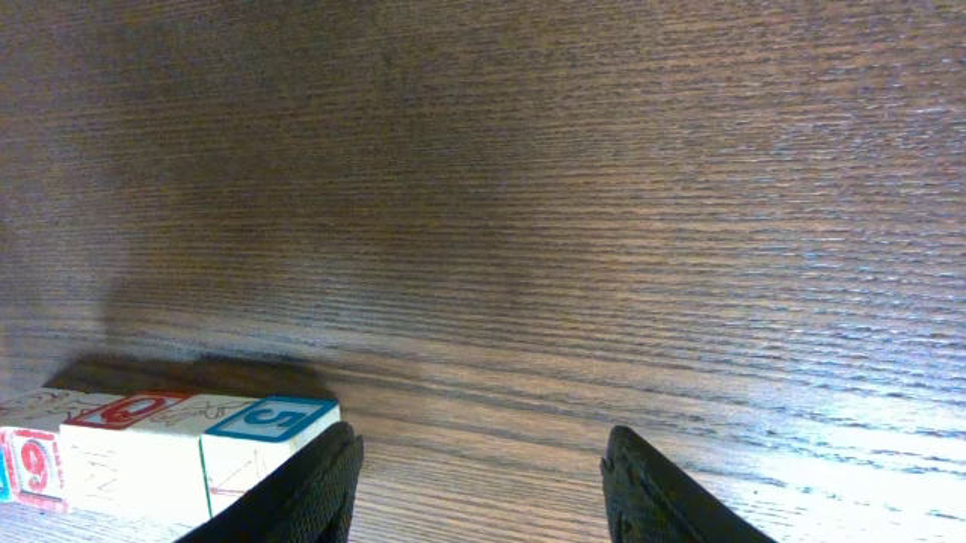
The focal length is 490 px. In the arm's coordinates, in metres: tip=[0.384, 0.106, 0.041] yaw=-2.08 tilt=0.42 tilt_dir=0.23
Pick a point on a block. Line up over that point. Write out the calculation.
Block: pixel (249, 444)
Going straight down, the gripper lands at: (529, 369)
Offset right in the picture ≈ -0.073 m
Offset up in the picture ≈ -0.020 m
Picture right, in the arm's axes = (cos(yaw), sin(yaw)) = (cos(-2.08), sin(-2.08)) = (-0.487, -0.873)
Picture up, in the arm's axes = (-sin(yaw), cos(yaw)) = (0.873, -0.487)
Move = offset right × picture right + offset up × picture up = -0.073 × (-0.487, -0.873) + (-0.020) × (0.873, -0.487) = (0.018, 0.073) m
Target = tip + move = (0.384, 0.106) + (0.018, 0.073) = (0.402, 0.179) m
Length of the move = √(0.018² + 0.073²) = 0.075 m
Lined up before the move (within 0.02 m)? 0.075 ≥ 0.02, so no
